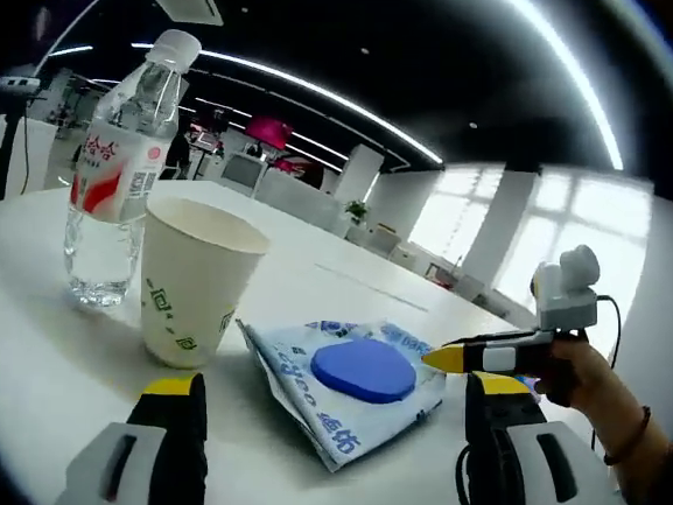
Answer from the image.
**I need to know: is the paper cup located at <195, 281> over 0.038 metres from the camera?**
yes

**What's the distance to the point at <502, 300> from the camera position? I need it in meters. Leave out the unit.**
2.32

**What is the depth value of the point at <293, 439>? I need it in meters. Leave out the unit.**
0.10

